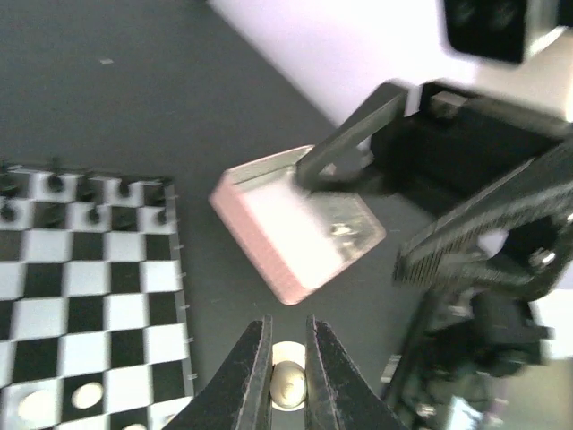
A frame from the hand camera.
farther object (the point at (x=171, y=380) | the point at (x=344, y=55)): point at (x=344, y=55)
distance camera to the point at (x=373, y=18) (mm): 606
the point at (x=79, y=16) depth value (mm): 501
closer to camera (the point at (x=295, y=203) vs the point at (x=55, y=207)): point at (x=55, y=207)
range to the point at (x=72, y=382) (mm): 263
